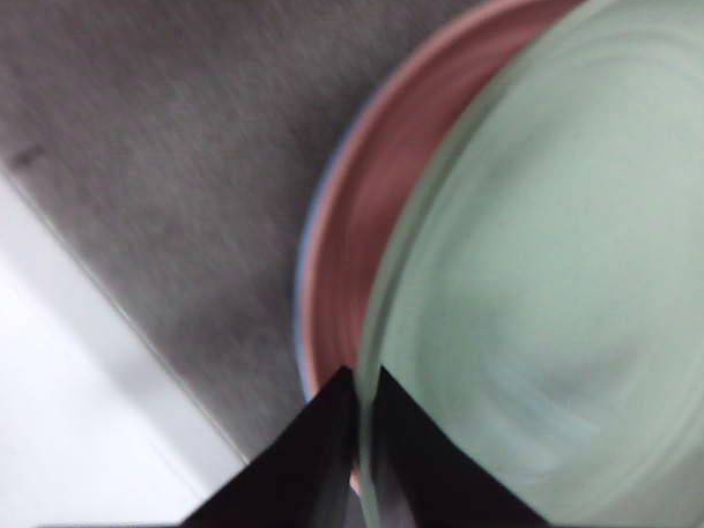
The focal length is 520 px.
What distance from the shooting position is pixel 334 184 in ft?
0.503

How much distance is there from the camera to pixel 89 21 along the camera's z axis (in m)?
0.154

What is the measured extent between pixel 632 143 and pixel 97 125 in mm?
152

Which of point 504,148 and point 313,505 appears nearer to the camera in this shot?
point 313,505

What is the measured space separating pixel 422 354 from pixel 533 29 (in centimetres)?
11.7

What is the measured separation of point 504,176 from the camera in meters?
0.125

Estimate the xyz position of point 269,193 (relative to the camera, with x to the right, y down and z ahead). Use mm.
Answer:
(-28, -24, 175)

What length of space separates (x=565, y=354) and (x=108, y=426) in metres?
0.152

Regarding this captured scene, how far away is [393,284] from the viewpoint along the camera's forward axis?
113mm

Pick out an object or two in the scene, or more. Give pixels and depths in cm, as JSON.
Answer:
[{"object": "pink plate", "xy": [361, 238], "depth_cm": 17.1}, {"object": "green plate", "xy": [558, 307], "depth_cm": 15.4}]

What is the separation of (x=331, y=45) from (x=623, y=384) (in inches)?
6.24

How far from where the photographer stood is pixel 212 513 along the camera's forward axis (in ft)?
0.228

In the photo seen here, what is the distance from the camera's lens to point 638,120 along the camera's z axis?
0.134 m

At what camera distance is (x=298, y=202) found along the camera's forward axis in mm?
178

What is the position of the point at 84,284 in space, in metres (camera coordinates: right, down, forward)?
(-0.084, 0.007, 0.165)

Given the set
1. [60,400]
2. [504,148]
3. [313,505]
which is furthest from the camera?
[60,400]

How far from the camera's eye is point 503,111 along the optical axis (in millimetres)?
115

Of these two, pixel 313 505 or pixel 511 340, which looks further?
pixel 511 340
